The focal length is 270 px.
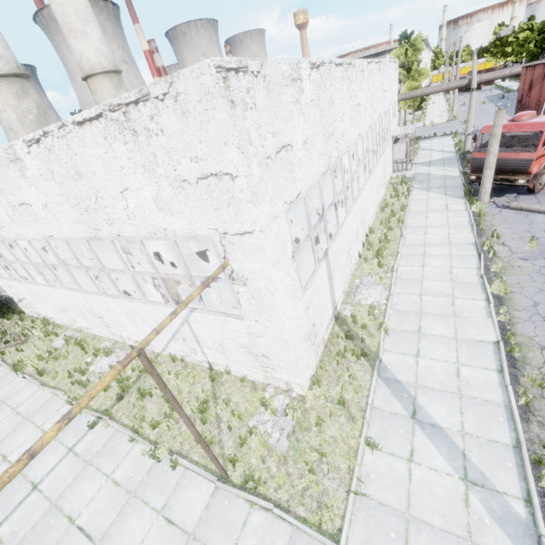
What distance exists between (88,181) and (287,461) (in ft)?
27.6

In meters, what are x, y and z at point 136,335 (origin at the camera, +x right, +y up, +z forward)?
(-5.47, -2.55, 10.98)

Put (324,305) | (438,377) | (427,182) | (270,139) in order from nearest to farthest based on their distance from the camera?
(270,139) → (438,377) → (324,305) → (427,182)

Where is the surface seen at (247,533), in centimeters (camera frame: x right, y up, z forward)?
(-51, -541, 565)

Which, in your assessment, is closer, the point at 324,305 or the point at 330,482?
the point at 330,482

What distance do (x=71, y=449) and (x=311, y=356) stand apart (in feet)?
25.6

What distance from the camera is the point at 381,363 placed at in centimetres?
826

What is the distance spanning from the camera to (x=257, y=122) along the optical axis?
16.4 ft

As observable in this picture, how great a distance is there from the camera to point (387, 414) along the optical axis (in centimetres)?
700

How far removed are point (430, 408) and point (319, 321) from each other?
3613 millimetres

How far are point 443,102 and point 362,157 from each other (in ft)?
182

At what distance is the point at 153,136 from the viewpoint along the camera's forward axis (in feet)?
16.8

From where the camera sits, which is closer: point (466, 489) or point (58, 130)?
point (466, 489)

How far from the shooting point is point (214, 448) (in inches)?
287

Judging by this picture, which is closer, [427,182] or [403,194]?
[403,194]

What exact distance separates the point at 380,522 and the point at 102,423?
8.12 m

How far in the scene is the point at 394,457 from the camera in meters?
6.18

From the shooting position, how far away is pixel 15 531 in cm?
667

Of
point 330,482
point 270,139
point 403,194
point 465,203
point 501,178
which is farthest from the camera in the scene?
point 403,194

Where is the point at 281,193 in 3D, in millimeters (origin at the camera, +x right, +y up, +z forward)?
(203, 1736, 5984)

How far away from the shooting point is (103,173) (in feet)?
20.7

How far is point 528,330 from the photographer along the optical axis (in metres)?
8.07

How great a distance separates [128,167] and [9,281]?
14.0 metres
